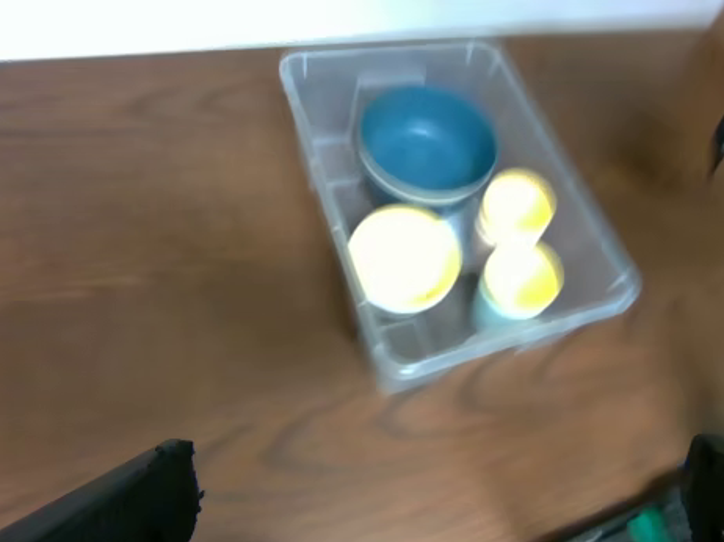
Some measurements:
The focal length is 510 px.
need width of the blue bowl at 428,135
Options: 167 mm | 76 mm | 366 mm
167 mm
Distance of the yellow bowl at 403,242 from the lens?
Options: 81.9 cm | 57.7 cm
57.7 cm
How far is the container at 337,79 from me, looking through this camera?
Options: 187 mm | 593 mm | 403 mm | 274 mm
593 mm
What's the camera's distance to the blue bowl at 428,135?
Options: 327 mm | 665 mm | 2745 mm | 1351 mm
665 mm
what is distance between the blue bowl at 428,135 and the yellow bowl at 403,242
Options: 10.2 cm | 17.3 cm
17.3 cm
